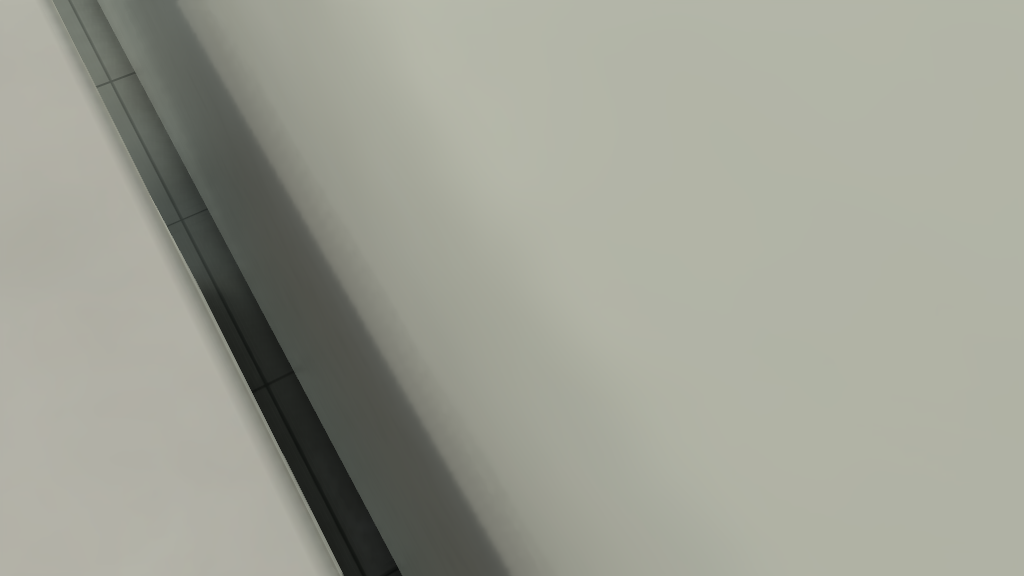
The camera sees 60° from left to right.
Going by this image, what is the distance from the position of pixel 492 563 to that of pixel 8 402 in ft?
0.576

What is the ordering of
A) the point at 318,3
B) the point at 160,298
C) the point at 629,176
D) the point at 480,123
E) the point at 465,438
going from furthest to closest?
the point at 160,298
the point at 465,438
the point at 318,3
the point at 480,123
the point at 629,176

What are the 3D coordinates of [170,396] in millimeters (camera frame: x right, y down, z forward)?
(-105, 33, 273)

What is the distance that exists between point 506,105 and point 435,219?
64 millimetres

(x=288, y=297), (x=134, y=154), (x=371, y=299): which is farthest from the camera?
(x=134, y=154)

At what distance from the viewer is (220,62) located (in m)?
0.385

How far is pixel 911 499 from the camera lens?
0.080 meters

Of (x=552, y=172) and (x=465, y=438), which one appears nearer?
(x=552, y=172)

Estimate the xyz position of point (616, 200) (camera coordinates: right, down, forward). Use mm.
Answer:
(12, -10, 106)

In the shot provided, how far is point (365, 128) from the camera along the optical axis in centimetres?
20.3

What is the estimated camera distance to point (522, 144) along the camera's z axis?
0.124 meters

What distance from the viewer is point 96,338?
0.922 ft

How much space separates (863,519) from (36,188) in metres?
0.300

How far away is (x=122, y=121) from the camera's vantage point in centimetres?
138.2

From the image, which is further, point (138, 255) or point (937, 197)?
point (138, 255)

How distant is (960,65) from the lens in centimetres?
5.5

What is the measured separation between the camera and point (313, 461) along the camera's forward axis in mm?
1142

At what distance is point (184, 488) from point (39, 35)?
193mm

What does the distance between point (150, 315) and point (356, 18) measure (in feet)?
0.516

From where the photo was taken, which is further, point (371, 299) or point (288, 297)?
point (288, 297)

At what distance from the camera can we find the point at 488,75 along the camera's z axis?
12.4 cm

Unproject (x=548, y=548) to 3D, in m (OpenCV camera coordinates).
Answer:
(0.010, 0.068, 0.233)

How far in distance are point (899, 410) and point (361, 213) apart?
0.196 meters
